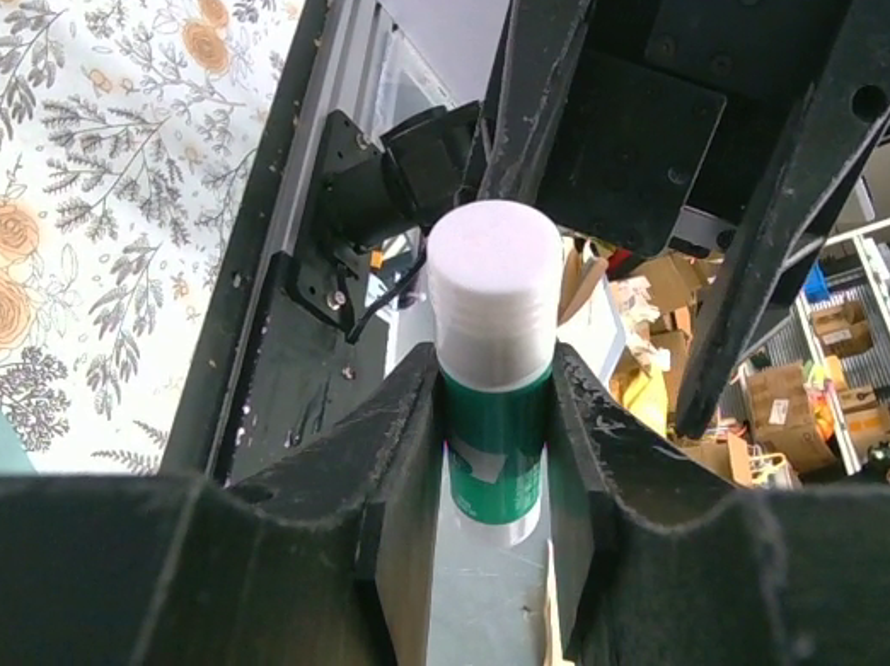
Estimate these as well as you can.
Find the depth of the small white cap at x=497, y=261.
Answer:
104 mm
How wide is the small white cap at x=497, y=261 from the gripper's point of view?
Answer:
19 mm
From the image, estimate how long the small white cap at x=497, y=261 really is.
Answer:
29 mm
